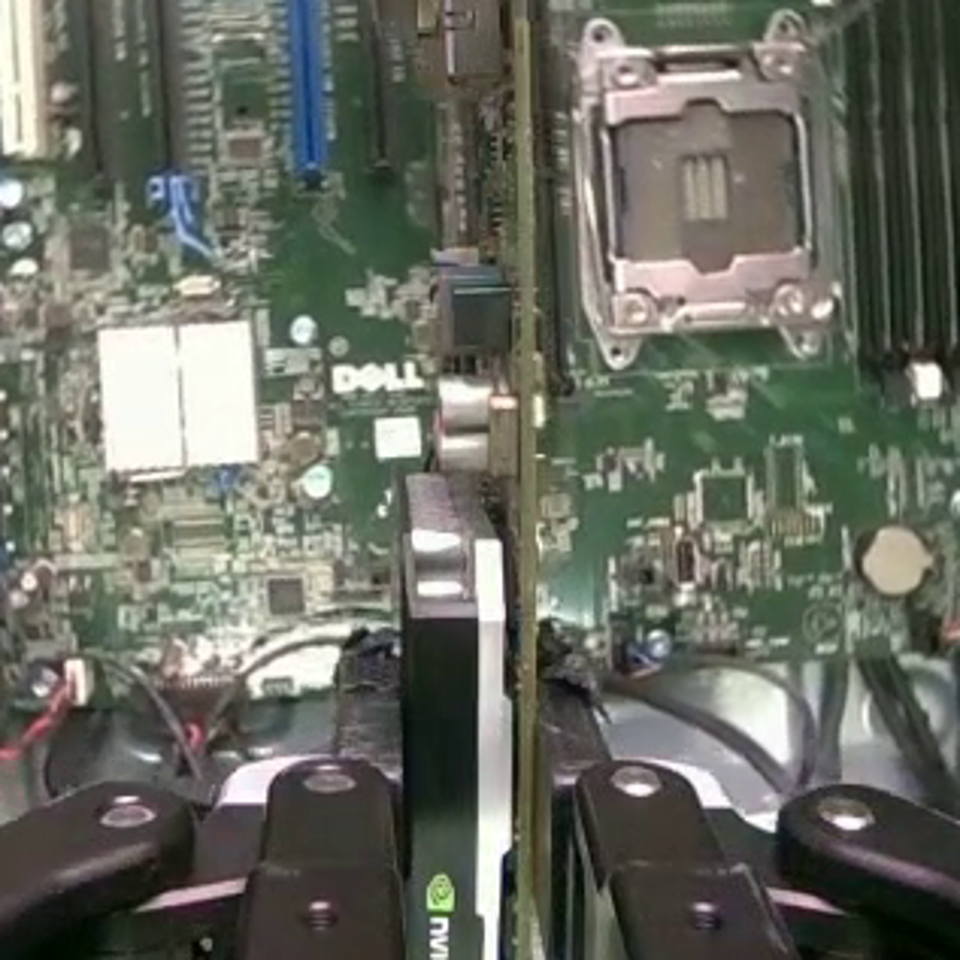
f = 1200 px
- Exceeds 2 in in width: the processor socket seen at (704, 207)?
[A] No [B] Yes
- [B]
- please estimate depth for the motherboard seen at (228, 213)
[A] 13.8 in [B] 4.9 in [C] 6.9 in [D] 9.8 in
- [A]
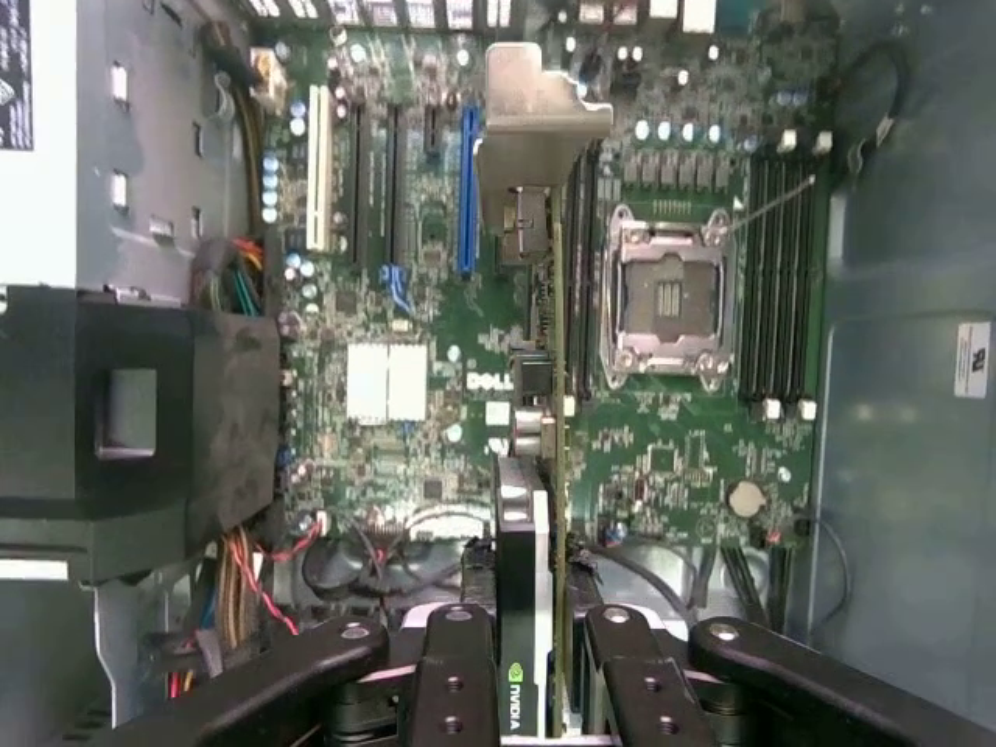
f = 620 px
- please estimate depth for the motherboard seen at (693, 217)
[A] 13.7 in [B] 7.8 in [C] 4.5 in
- [A]
